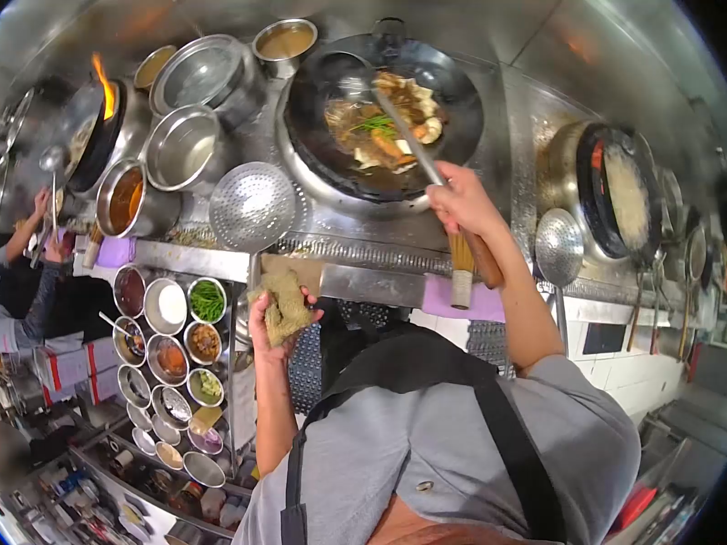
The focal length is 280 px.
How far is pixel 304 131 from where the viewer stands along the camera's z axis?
0.540 meters

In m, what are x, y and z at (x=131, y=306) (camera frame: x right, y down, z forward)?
(-0.689, 0.105, 0.615)

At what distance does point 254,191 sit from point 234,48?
0.457 m

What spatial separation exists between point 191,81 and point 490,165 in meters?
0.923

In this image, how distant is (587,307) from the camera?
28.21 inches

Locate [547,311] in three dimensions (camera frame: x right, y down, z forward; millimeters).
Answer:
(284, 60, 358)

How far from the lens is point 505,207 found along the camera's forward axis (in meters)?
0.722

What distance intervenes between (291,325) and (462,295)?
39.8 cm

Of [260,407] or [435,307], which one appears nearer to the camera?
[260,407]

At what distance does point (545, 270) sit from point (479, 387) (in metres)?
0.698

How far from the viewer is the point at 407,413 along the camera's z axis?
261mm

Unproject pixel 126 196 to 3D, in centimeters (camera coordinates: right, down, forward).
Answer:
(-68.5, -22.4, 56.9)

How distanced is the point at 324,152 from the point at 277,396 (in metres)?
0.489

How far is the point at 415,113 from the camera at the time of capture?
581 millimetres

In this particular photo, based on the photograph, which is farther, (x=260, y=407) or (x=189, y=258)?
(x=189, y=258)

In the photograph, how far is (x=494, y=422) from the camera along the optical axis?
211 millimetres

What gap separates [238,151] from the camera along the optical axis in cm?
71.1

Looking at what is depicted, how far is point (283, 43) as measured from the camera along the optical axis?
0.683m

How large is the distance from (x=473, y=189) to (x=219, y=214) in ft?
2.044

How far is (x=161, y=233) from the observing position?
691 mm
